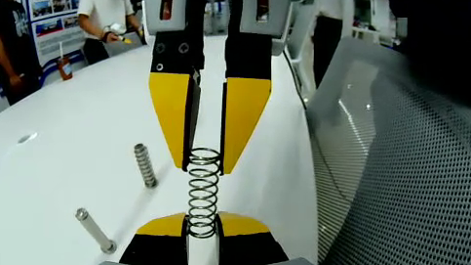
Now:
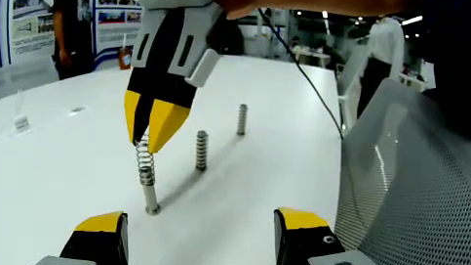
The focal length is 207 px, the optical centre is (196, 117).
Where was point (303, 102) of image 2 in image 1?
hidden
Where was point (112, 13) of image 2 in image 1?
[49, 22]
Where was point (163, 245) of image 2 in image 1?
out of view
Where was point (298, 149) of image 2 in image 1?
[259, 131]
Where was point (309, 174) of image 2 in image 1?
[277, 160]
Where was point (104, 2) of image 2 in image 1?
[39, 13]
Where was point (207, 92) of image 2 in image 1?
hidden
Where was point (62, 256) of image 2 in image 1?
on the gripper
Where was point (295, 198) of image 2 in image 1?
[266, 195]
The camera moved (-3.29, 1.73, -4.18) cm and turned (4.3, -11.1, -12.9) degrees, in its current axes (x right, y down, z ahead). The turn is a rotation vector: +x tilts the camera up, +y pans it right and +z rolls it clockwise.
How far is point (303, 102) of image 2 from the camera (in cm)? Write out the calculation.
In image 1: hidden, so can't triangulate
Depth ~ 57.0 cm
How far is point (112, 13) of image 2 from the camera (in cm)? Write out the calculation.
In image 1: (49, 22)
Lens distortion: too large to triangulate
Depth ~ 213.5 cm
